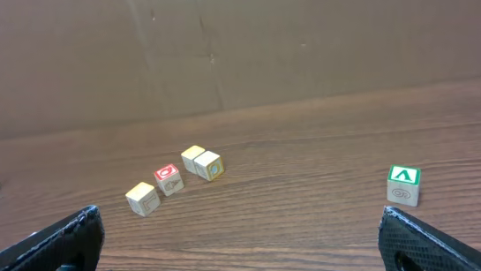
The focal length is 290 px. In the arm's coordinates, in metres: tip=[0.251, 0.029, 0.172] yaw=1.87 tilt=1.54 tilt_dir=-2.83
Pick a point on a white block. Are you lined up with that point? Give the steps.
White block: pixel (195, 150)
Spot straight below the gripper: below the image
Offset right in the image ≈ -0.108 m
Offset up in the image ≈ 0.317 m
Image right, in the arm's axes = (cos(yaw), sin(yaw)) = (cos(1.87), sin(1.87)) = (-0.295, 0.956)
Image up, in the arm's axes = (-sin(yaw), cos(yaw)) = (-0.956, -0.295)
Move = offset right * image right + offset up * image up = -0.108 * (-0.295, 0.956) + 0.317 * (-0.956, -0.295) = (-0.271, -0.197) m
Goal = tip + move = (0.251, 0.029) + (-0.271, -0.197) = (-0.020, -0.168) m
Distance to move = sqrt((-0.271)^2 + (-0.197)^2) = 0.335 m
Lined up (within 0.02 m)? 0.335 >= 0.02, so no
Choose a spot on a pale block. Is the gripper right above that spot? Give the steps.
Pale block: pixel (168, 176)
Spot straight below the gripper: below the image
Offset right in the image ≈ -0.140 m
Offset up in the image ≈ 0.258 m
Image right, in the arm's axes = (cos(yaw), sin(yaw)) = (cos(1.87), sin(1.87)) = (-0.295, 0.956)
Image up, in the arm's axes = (-sin(yaw), cos(yaw)) = (-0.956, -0.295)
Move = offset right * image right + offset up * image up = -0.140 * (-0.295, 0.956) + 0.258 * (-0.956, -0.295) = (-0.205, -0.210) m
Goal = tip + move = (0.251, 0.029) + (-0.205, -0.210) = (0.046, -0.181) m
Distance to move = sqrt((-0.205)^2 + (-0.210)^2) = 0.293 m
Lined up (within 0.02 m)? 0.293 >= 0.02, so no
